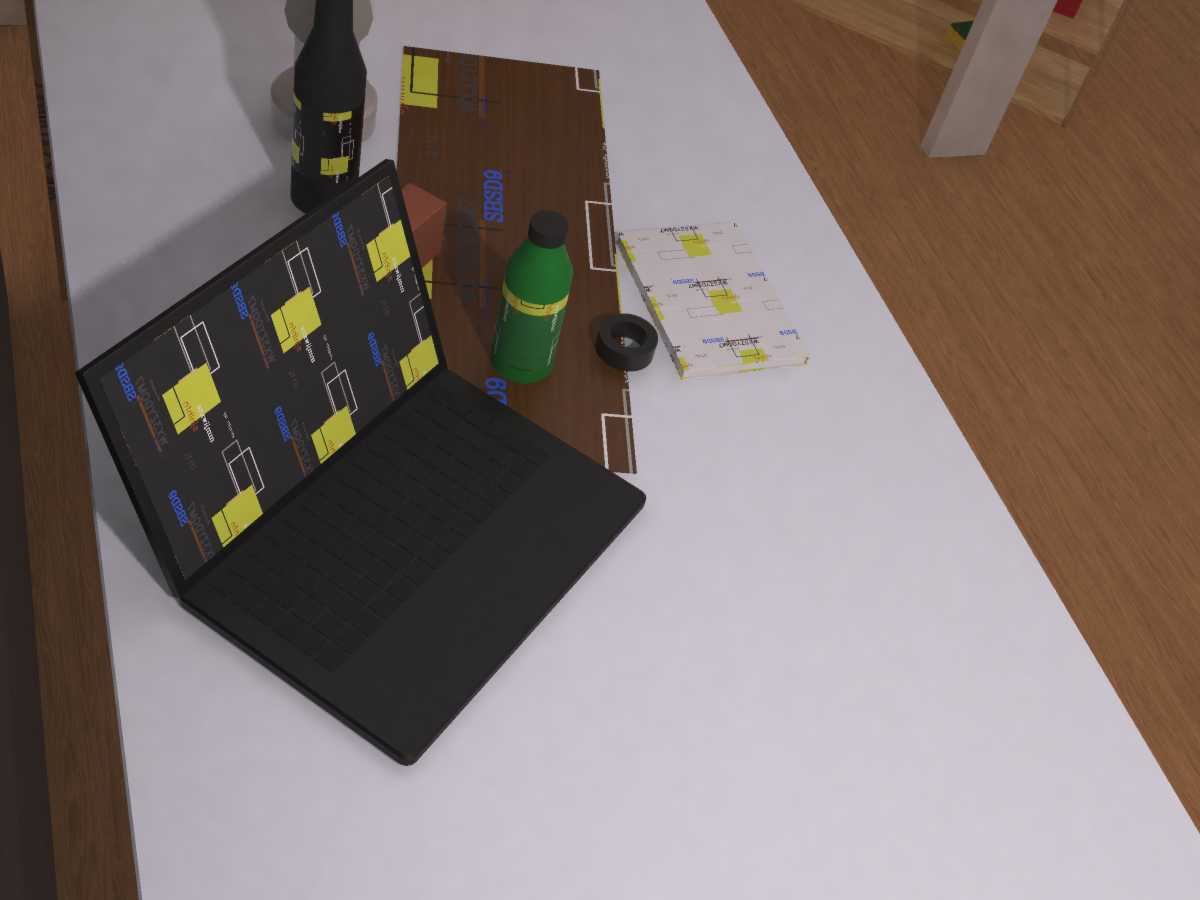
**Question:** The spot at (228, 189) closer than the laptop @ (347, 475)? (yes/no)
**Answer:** No

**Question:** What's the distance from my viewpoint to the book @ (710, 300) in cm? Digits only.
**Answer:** 131.7

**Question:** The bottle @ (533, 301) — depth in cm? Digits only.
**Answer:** 115.1

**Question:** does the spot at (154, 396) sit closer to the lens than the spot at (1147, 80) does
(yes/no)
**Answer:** Yes

